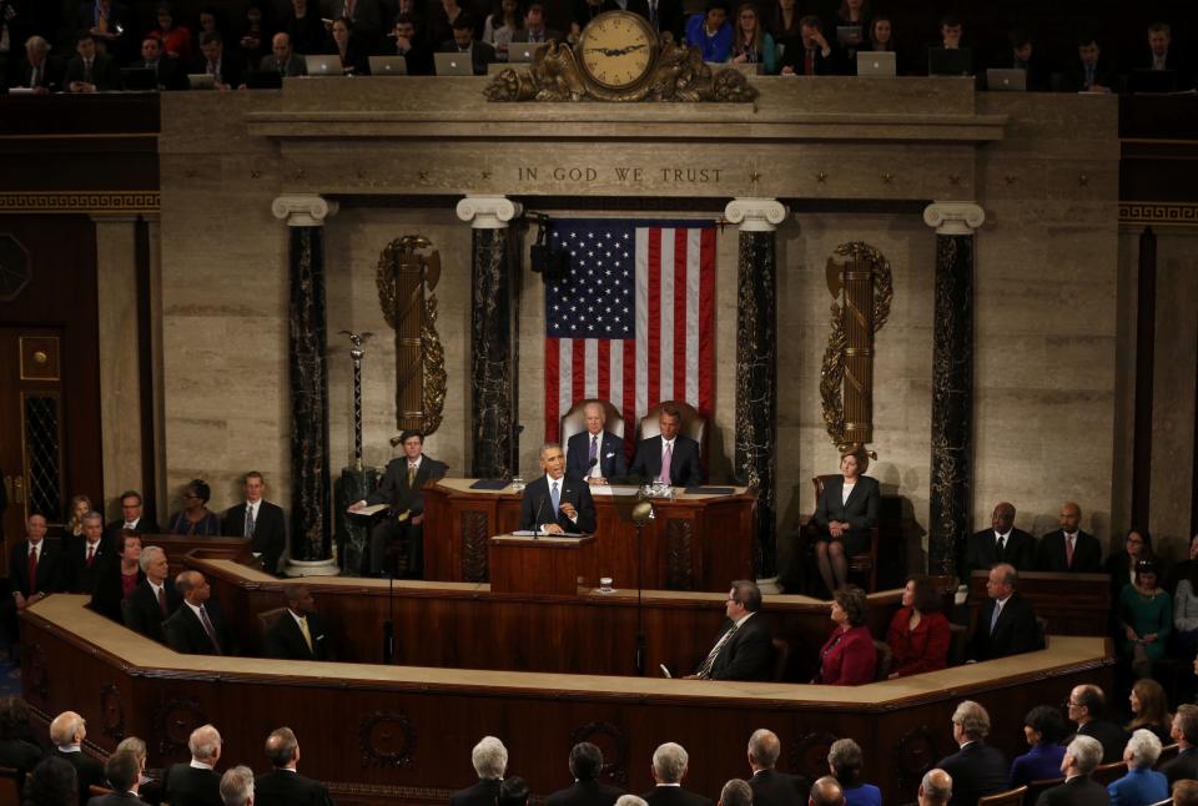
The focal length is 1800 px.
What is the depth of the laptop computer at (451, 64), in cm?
1625.0
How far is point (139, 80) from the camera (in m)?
17.05
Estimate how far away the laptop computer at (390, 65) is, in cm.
1632.8
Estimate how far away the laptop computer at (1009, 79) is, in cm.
1580.5
